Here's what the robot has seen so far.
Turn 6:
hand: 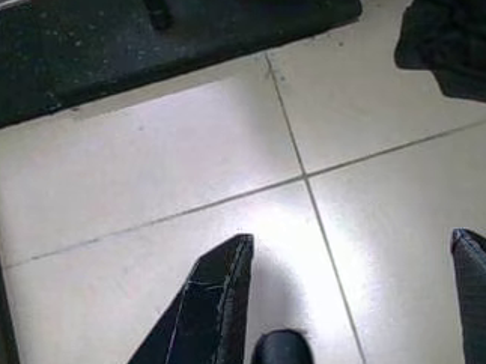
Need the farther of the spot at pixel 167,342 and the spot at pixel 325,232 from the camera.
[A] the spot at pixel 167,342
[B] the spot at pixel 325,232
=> B
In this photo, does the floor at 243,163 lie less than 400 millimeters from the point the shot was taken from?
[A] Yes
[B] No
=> B
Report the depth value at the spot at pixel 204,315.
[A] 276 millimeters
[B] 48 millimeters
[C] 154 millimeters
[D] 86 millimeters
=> D
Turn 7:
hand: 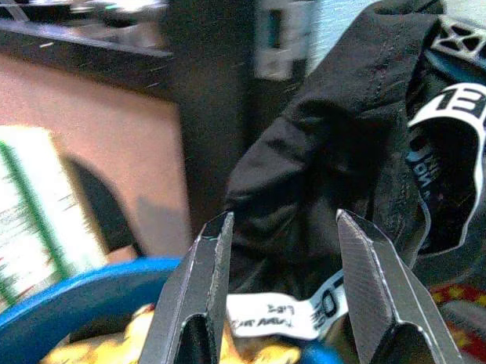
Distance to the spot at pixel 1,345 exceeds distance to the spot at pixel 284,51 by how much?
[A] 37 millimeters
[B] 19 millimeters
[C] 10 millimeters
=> A
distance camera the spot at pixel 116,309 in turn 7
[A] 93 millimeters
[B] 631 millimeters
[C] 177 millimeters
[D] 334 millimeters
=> D
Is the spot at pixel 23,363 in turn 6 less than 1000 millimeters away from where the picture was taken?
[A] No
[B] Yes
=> B
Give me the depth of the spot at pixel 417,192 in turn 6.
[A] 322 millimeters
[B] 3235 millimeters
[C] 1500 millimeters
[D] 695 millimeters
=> D
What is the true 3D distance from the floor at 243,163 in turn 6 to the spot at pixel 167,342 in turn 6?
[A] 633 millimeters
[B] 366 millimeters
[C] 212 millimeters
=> A
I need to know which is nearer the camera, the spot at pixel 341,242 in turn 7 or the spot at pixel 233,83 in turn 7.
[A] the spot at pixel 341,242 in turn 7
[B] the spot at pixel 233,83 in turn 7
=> A
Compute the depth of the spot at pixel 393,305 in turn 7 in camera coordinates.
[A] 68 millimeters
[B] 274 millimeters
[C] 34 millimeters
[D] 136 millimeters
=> A
